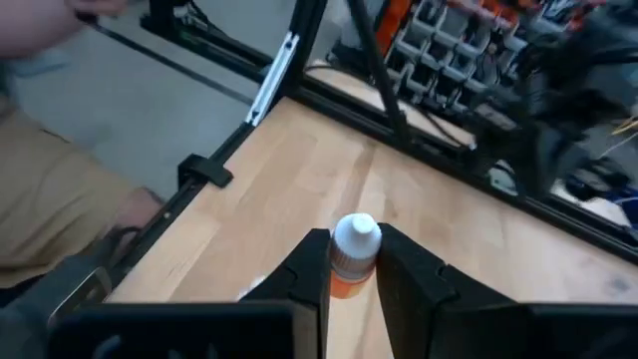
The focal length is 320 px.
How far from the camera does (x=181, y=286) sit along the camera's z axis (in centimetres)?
30.0

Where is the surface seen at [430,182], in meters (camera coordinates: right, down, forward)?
(0.181, 0.003, 0.535)

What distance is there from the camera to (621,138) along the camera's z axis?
1.089 feet

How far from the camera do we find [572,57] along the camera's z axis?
35.4 centimetres

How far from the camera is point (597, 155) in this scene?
1.114ft

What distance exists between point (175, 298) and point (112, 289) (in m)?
0.05

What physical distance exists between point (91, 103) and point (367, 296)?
1.50 m

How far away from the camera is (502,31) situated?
1.75 m

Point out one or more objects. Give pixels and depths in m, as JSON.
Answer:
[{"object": "small orange bottle", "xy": [354, 258], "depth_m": 0.096}]

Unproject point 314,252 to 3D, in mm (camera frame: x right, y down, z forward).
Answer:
(-2, 18, 82)

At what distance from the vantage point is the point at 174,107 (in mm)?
1520

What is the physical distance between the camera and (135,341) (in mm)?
37

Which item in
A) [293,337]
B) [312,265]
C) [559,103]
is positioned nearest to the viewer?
[293,337]

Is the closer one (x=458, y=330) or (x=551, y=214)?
(x=458, y=330)

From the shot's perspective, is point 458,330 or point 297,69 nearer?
point 458,330

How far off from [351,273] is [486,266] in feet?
1.39

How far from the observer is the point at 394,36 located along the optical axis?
2.13 meters

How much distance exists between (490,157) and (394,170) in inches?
6.41
